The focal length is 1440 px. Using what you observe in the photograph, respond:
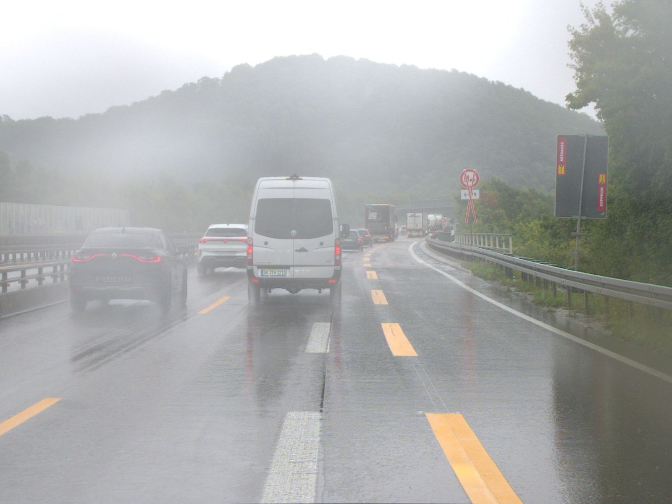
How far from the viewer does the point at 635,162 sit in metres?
39.9

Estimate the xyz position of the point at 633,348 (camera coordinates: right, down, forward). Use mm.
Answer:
(4385, 1414, 21227)

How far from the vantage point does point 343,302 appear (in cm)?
2878

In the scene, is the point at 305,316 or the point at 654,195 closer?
the point at 305,316

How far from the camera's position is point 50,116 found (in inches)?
2079

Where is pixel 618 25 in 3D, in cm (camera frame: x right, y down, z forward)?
(669, -532, 3399)

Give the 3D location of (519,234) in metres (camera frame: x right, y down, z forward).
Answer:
(6.52, -0.62, 50.99)

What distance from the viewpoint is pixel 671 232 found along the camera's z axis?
118 feet

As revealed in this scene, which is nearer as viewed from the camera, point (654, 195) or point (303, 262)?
point (303, 262)

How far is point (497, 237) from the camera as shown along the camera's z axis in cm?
5395

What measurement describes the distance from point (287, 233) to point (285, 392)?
10.5ft

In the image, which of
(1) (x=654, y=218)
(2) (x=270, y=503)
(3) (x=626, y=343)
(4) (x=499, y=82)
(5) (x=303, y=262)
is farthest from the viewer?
(4) (x=499, y=82)

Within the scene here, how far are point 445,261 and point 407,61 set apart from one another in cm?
758

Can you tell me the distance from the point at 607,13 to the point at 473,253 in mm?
15394

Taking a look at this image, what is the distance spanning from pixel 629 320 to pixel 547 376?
30.4 m

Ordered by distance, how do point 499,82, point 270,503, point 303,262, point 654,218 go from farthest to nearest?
point 499,82
point 654,218
point 303,262
point 270,503

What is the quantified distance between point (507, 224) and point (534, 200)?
4.37ft

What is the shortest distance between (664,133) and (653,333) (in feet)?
56.3

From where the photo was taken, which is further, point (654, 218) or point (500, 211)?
point (500, 211)

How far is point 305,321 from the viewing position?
1139 inches

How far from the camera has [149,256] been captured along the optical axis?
25166 mm

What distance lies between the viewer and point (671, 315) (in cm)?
2079

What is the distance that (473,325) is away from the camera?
5411cm
